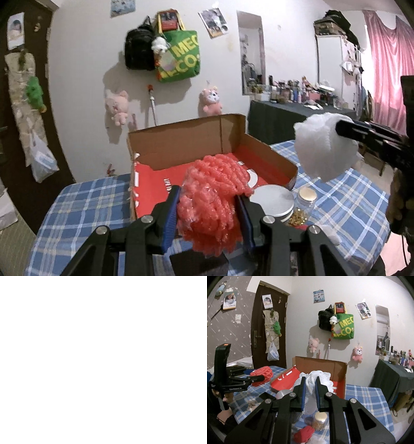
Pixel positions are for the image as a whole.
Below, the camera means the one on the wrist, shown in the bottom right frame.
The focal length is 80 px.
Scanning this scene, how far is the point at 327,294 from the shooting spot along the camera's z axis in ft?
3.511

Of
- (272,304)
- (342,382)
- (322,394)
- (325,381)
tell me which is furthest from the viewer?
(272,304)

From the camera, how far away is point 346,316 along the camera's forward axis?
0.912 m

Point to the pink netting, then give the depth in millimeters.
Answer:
[262,374], 192 millimeters

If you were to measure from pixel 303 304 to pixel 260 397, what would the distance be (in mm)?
1627

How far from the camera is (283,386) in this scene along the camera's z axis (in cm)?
42.3

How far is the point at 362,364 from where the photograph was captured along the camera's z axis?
112.8cm

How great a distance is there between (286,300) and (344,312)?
128.8 centimetres

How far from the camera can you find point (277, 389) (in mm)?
387

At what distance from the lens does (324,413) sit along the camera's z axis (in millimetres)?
188

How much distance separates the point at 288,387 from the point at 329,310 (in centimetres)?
122.6

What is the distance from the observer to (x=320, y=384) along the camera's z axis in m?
0.102

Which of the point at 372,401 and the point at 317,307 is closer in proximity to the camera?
the point at 372,401

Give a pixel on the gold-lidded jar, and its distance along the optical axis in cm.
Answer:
(320, 418), 17.3 cm

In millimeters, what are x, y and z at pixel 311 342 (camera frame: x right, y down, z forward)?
(35, -273, 1346)

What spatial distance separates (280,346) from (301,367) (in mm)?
1161

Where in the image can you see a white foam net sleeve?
(324,381)

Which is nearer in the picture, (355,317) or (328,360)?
(328,360)

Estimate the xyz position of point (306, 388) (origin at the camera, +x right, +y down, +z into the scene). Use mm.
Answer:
(-5, 44, 110)

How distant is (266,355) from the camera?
4.089 feet
